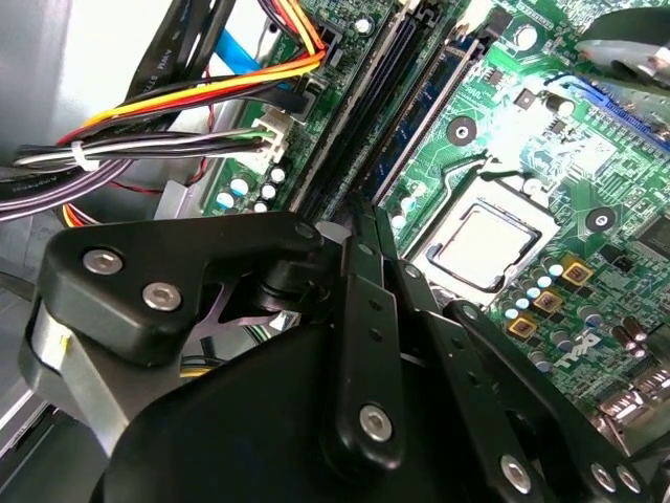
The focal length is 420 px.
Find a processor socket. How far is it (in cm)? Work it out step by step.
Pixel: (485, 238)
Opposite edges: (445, 287), (520, 194)
Apparent span = sqrt((520 - 445)^2 + (287 - 194)^2) = 119 px
Actual span ≈ 5.4 cm
Depth = focal length * actual span / apparent span = 420 * 5.4 / 119 = 19.1 cm
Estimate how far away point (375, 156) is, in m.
0.172
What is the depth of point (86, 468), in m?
0.208
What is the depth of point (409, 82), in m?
0.157
